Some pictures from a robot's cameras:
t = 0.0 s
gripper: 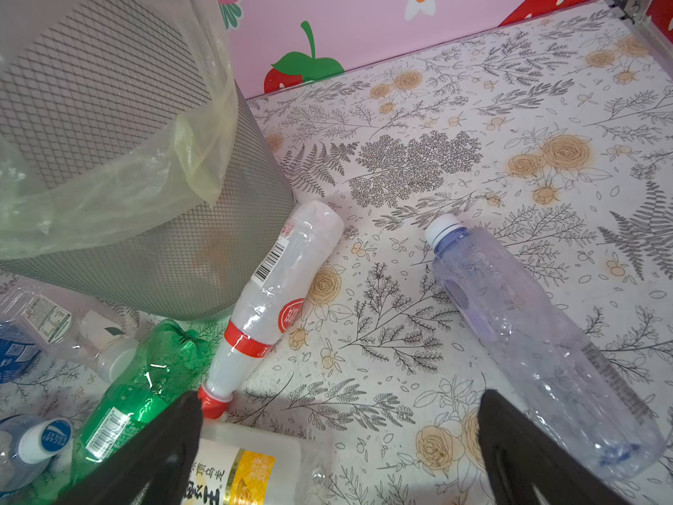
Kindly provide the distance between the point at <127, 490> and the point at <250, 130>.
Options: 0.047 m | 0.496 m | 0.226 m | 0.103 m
0.226 m
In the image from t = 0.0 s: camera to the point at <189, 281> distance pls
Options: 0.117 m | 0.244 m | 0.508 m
0.244 m
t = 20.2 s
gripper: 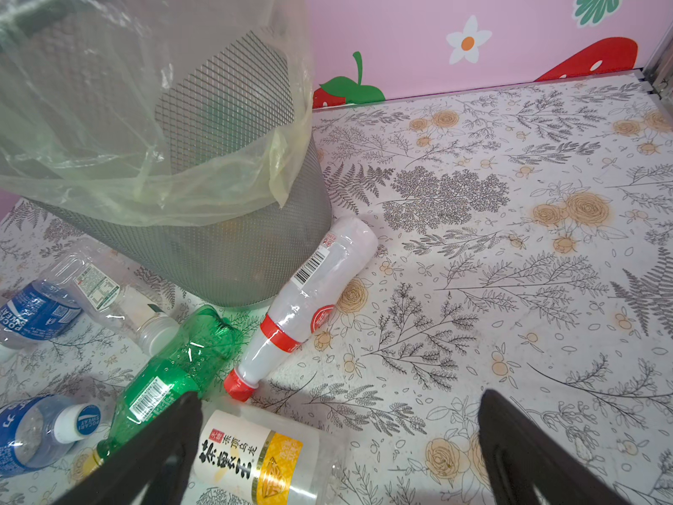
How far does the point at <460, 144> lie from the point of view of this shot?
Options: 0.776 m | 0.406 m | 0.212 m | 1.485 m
0.406 m
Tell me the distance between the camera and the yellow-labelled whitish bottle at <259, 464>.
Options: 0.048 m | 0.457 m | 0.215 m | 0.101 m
0.215 m
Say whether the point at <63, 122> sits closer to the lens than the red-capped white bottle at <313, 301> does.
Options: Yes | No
Yes
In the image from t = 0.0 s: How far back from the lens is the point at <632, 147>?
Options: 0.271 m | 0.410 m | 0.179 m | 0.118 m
0.271 m
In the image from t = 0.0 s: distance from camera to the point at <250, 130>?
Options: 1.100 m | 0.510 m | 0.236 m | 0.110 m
0.236 m
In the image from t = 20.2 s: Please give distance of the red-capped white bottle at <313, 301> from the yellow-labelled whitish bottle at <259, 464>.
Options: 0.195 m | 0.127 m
0.127 m
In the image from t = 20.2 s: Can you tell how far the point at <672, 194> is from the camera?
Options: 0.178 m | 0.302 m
0.302 m
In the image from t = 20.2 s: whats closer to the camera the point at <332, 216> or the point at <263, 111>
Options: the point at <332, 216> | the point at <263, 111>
the point at <263, 111>
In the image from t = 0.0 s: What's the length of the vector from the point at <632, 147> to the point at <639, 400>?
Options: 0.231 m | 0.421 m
0.231 m
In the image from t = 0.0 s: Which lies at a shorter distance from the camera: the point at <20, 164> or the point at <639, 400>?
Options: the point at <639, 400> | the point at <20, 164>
the point at <20, 164>
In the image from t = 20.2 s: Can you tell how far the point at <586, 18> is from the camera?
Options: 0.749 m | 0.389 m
0.389 m
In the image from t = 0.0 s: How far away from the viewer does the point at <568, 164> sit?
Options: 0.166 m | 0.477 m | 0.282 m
0.282 m
